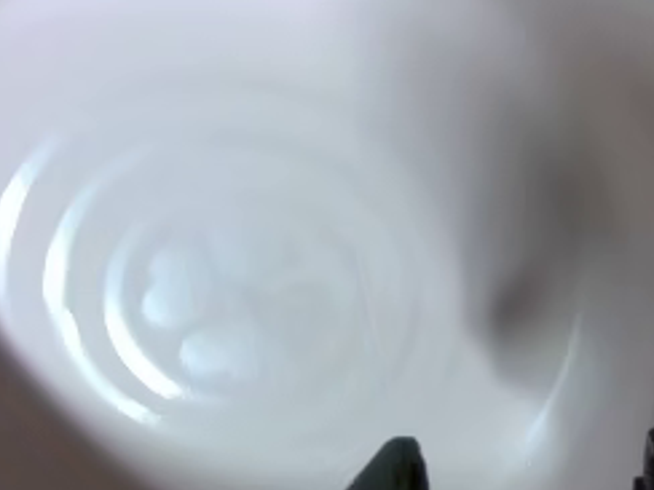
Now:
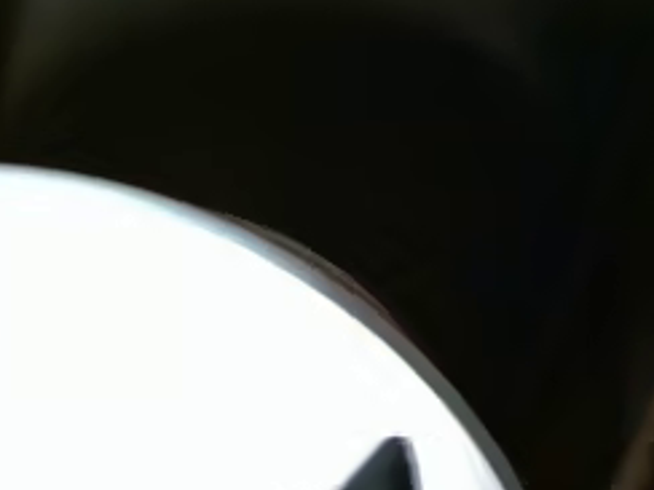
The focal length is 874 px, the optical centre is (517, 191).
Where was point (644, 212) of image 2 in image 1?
out of view
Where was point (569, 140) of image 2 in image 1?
out of view
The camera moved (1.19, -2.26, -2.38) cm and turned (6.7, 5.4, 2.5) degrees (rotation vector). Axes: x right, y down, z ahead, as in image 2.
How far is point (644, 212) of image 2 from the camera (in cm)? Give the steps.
Same point in image 1: out of view, so can't triangulate
Estimated depth ≈ 13.5 cm
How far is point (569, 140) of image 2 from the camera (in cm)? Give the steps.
Same point in image 1: out of view, so can't triangulate
Estimated depth ≈ 13.3 cm
